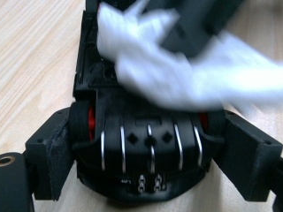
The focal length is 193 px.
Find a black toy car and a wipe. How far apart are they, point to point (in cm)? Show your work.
Black toy car: at (146, 132), depth ≈ 7.2 cm
Wipe: at (185, 79), depth ≈ 6.8 cm
Offset in the image plane ≈ 2.3 cm
Depth offset = 7.2 - 6.8 = 0.4 cm
Distance = √(offset in the image plane² + depth offset²) = √(2.3² + 0.4²) = 2.3 cm
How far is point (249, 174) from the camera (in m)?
0.066
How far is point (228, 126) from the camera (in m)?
0.077
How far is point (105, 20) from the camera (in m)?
0.071
